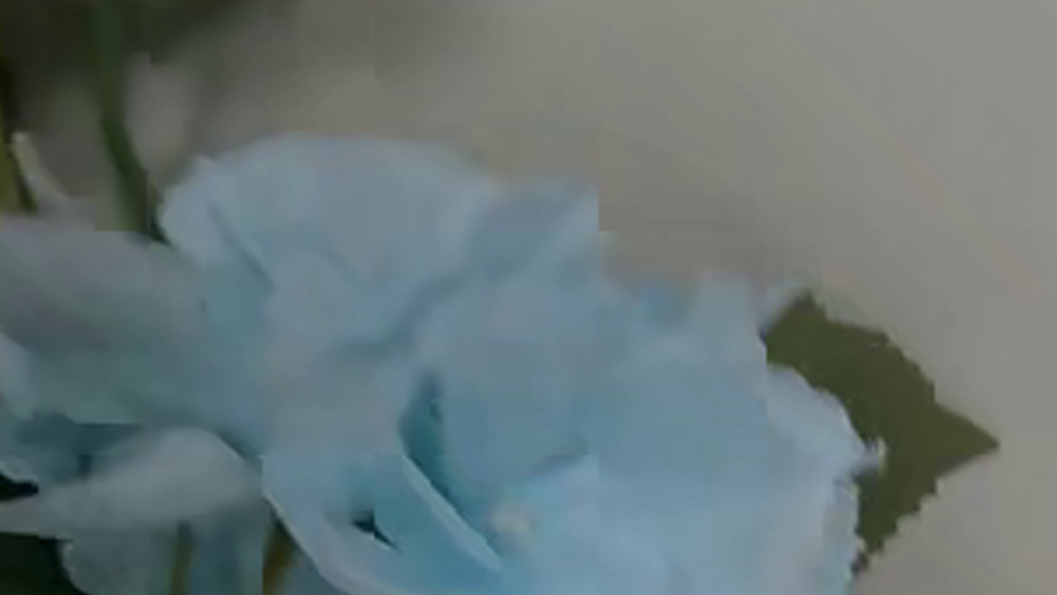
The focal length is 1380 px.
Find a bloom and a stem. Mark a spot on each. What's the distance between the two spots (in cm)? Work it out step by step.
Bloom: at (446, 404), depth ≈ 16.5 cm
Stem: at (131, 187), depth ≈ 28.3 cm
Difference in the image plane ≈ 8.7 cm
Depth difference = 28.3 - 16.5 = 11.8 cm
Distance = sqrt(difference in the image plane^2 + depth difference^2) = sqrt(8.7^2 + 11.8^2) = 14.7 cm
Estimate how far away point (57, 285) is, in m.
0.18
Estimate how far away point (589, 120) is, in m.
0.25
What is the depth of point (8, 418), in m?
0.20
